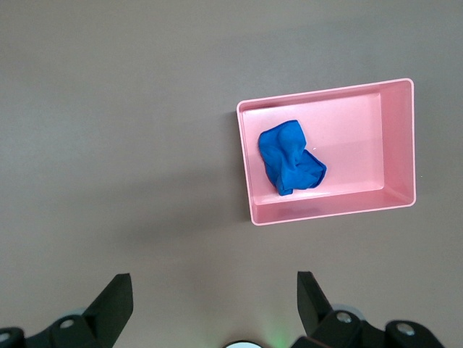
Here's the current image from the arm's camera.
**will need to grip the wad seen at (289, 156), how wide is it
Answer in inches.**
The estimated width of the wad seen at (289, 156) is 3.7 inches.

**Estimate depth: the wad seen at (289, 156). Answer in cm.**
Looking through the camera, the wad seen at (289, 156) is about 55.8 centimeters away.

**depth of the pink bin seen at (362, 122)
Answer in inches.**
The distance from the camera to the pink bin seen at (362, 122) is 23.7 inches.

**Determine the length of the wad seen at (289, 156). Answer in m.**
Tip to tip, the wad seen at (289, 156) measures about 0.149 meters.

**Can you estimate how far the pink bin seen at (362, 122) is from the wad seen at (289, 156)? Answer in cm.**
The actual distance between the wad seen at (289, 156) and the pink bin seen at (362, 122) is close to 18.8 centimeters.

